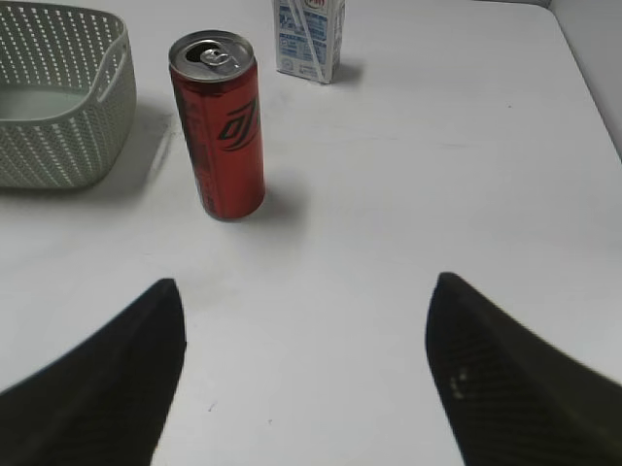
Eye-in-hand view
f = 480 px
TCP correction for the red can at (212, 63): 2 inches to the left, 1 inch up
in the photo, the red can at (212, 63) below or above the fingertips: above
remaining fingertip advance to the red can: 8 inches
